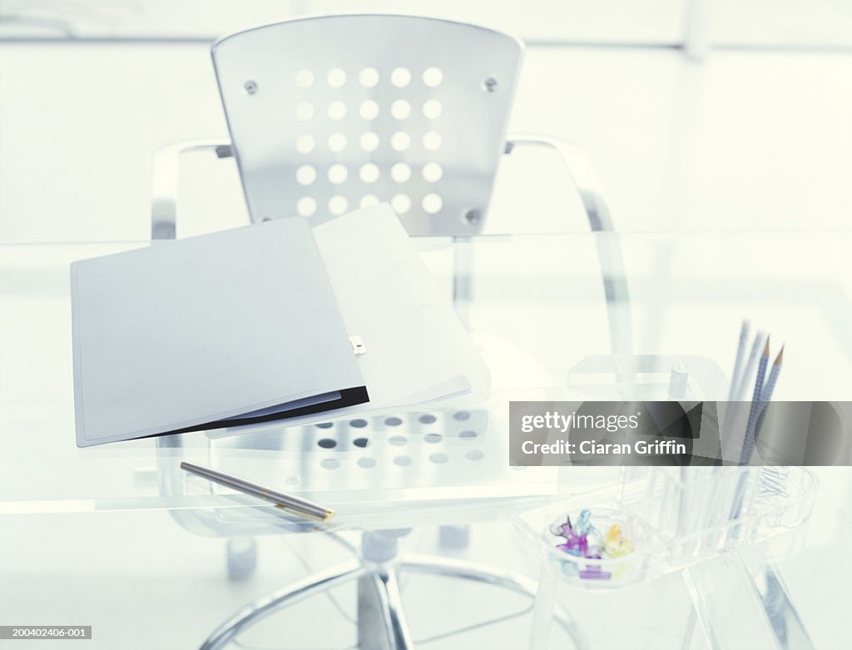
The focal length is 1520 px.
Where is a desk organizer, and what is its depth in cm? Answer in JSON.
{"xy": [676, 520], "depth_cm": 117.8}
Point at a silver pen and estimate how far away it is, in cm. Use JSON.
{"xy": [260, 492], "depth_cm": 123.3}
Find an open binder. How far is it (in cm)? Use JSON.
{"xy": [261, 330], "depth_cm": 130.3}
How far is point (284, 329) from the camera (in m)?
1.306
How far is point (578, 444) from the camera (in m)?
1.279
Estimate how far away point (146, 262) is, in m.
1.408
